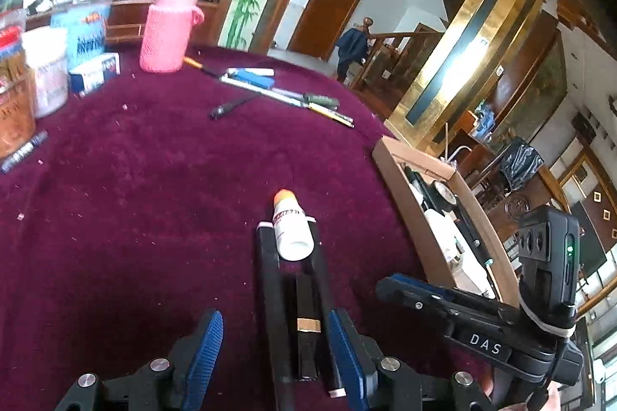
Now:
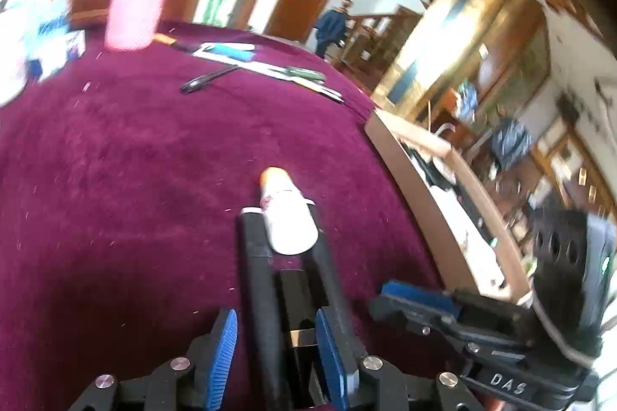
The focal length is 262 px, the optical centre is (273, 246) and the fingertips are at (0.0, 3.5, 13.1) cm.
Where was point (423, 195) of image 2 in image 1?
[417, 217]
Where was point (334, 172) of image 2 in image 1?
[339, 194]
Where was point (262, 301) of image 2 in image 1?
[270, 295]
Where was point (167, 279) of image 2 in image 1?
[196, 275]
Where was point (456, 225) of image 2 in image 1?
[447, 245]
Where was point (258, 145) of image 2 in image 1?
[273, 169]
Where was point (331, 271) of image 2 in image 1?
[326, 275]
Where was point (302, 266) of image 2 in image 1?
[303, 270]
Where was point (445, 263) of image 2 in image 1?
[433, 277]
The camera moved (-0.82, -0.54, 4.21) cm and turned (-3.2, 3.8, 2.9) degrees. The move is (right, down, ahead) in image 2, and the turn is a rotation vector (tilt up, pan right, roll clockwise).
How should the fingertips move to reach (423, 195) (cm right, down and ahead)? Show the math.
In image 1: (417, 217)
Lens distortion: large, but it has little effect on this depth
Corrected for the turn = (417, 217) rotated by (3.2, -3.8, -2.9) degrees = (394, 197)
Parallax in x = 394 - 423 = -29 px
Pixels from centre = 394 - 273 = 121 px
Depth = (focal length * move right - pixels from centre * move ahead) / parallax = (262 * (-0.82) - 121 * 4.21) / (-29) = (-214.84 - 509.41) / (-29) = -724.25 / (-29) = 25.0 cm
Right of the camera ≈ 16.4 cm
Down from the camera ≈ -5.6 cm
Offset = (right, down, depth) - fingertips = (16.4, -5.6, 25.0) - (0.0, 3.5, 13.1) = (16.4, -9.1, 11.9) cm
Between the fingers? no
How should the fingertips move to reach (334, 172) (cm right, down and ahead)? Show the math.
In image 1: (339, 194)
Lens distortion: small
Corrected for the turn = (339, 194) rotated by (3.2, -3.8, -2.9) degrees = (318, 177)
Parallax in x = 318 - 334 = -16 px
Pixels from centre = 318 - 273 = 45 px
Depth = (focal length * move right - pixels from centre * move ahead) / parallax = (262 * (-0.82) - 45 * 4.21) / (-16) = (-214.84 - 189.45) / (-16) = -404.29 / (-16) = 25.3 cm
Right of the camera ≈ 6.1 cm
Down from the camera ≈ -7.4 cm
Offset = (right, down, depth) - fingertips = (6.1, -7.4, 25.3) - (0.0, 3.5, 13.1) = (6.1, -10.9, 12.2) cm
Between the fingers? no
